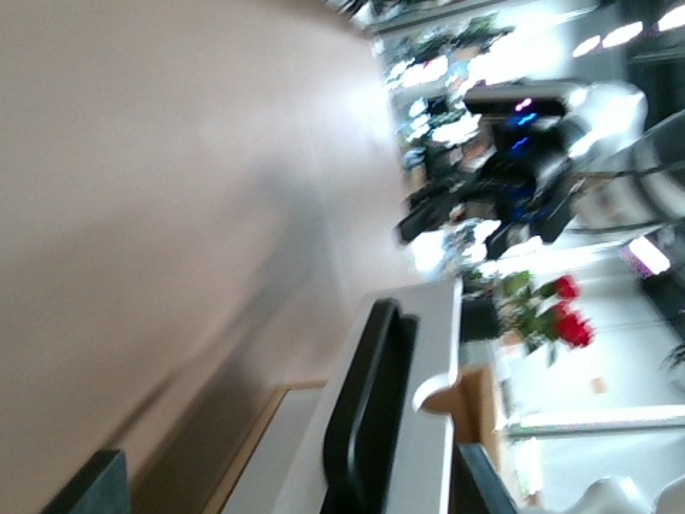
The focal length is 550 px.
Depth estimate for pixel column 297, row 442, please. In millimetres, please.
457
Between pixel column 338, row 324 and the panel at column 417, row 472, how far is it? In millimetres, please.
531
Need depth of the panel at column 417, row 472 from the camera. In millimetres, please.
253
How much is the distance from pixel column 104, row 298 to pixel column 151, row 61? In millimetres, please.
202
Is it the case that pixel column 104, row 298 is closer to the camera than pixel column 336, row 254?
Yes
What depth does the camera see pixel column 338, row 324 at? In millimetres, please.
783
